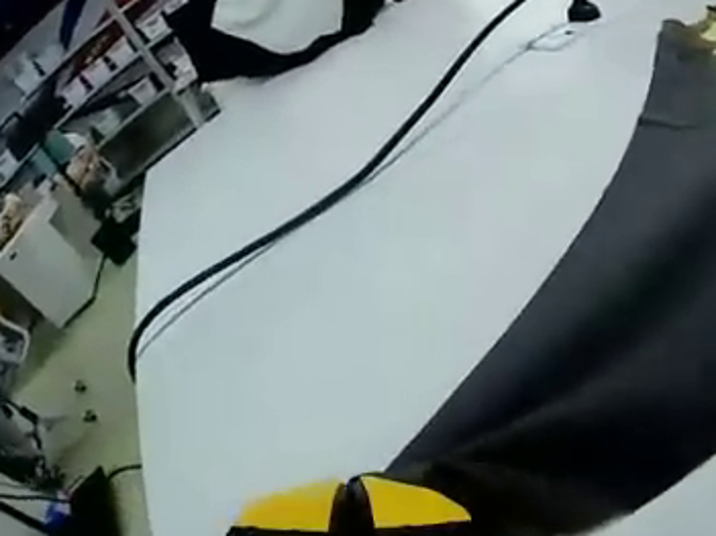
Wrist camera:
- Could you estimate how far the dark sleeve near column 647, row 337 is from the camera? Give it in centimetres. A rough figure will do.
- about 13 cm
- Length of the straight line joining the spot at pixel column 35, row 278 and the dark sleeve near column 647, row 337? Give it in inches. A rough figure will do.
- about 128 in
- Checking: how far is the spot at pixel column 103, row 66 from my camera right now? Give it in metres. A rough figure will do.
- about 3.70 m
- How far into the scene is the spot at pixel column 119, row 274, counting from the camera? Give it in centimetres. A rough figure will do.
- about 271 cm
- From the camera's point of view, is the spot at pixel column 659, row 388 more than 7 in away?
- no
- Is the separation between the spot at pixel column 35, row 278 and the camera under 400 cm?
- yes
